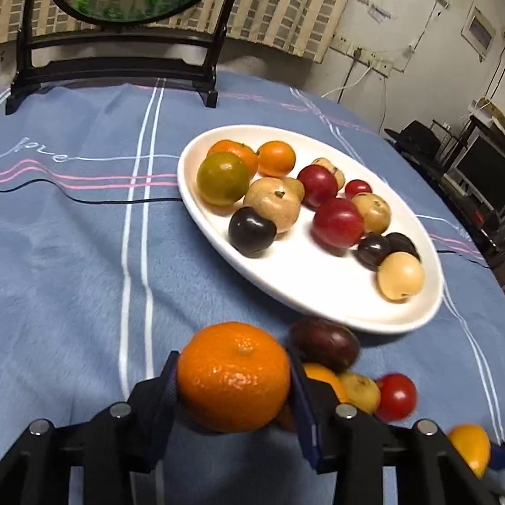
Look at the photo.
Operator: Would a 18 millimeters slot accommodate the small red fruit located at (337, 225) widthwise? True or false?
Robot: false
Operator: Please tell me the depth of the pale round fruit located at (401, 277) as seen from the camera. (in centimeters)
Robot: 18.9 centimeters, roughly.
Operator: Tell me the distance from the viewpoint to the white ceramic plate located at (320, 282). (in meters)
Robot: 0.196 meters or so.
